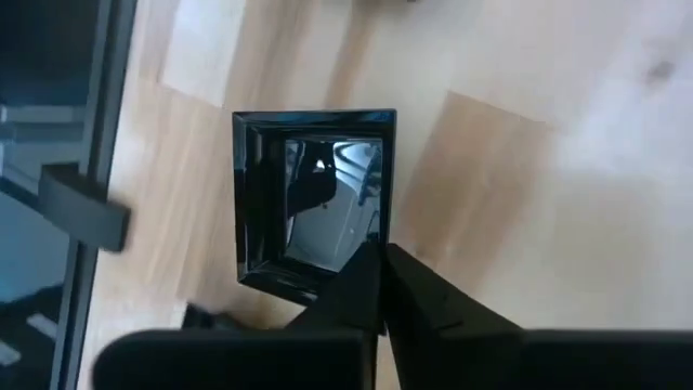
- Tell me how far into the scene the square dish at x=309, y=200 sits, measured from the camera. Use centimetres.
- Close to 12.9 centimetres.
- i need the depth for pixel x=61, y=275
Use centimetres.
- Its depth is about 20.3 centimetres.
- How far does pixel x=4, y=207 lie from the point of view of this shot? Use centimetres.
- Approximately 21.3 centimetres.
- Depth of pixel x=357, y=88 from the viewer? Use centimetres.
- Close to 13.1 centimetres.
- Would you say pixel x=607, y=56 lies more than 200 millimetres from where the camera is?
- no
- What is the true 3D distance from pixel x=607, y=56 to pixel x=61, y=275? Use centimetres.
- I'd say 28.0 centimetres.
